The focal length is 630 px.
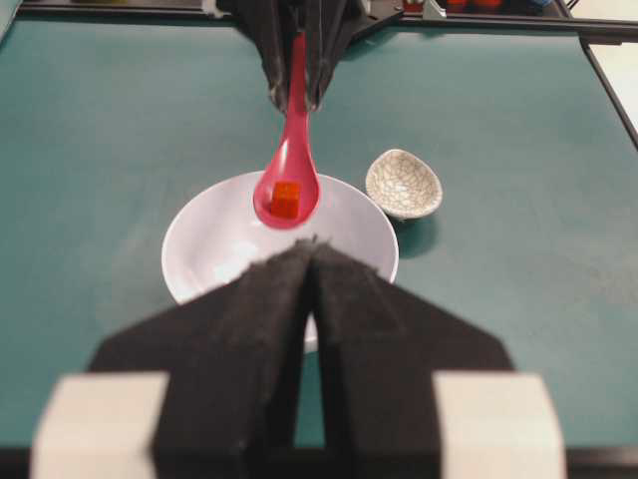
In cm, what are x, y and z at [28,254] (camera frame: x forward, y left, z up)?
(47.9, 21.1, -1.5)

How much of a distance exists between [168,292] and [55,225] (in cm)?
11.9

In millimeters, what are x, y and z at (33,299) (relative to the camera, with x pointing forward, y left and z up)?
(451, 195, -46)

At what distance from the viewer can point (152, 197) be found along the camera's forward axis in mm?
524

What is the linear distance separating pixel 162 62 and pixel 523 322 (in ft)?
1.47

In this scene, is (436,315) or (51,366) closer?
(436,315)

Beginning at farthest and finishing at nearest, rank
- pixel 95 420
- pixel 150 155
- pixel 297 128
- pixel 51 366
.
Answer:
pixel 150 155, pixel 51 366, pixel 297 128, pixel 95 420

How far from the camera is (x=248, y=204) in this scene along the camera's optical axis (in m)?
0.47

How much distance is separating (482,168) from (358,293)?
1.653 feet

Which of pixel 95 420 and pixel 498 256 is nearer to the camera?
pixel 95 420

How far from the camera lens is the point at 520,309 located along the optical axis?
17.76 inches

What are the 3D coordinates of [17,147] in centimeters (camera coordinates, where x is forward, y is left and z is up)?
(56.4, 25.9, 7.9)

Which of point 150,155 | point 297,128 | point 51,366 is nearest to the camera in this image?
point 297,128

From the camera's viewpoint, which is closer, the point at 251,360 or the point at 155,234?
the point at 251,360

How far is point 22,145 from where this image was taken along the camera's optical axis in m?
0.57

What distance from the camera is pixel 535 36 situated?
71.9 cm

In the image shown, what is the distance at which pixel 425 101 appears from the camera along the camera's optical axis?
0.63 meters

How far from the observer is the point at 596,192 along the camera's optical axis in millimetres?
538

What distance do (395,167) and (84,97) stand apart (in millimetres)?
315

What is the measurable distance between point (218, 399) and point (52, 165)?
21.27 inches

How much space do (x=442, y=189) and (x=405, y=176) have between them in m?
0.03

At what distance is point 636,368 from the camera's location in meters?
0.42

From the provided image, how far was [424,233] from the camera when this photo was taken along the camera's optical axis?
0.50 meters
